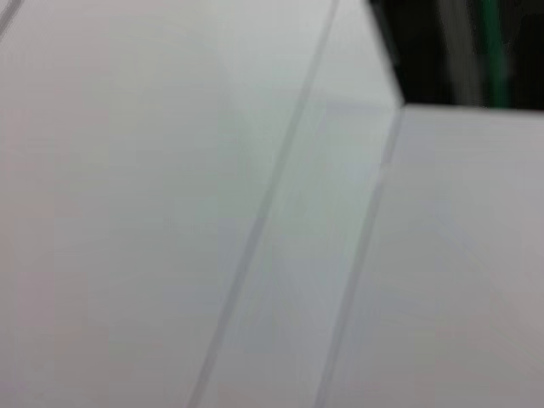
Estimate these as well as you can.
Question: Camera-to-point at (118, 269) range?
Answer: 0.506 m.

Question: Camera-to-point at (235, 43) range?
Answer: 0.621 m.

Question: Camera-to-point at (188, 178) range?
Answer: 0.571 m.

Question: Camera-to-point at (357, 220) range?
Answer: 0.985 m.

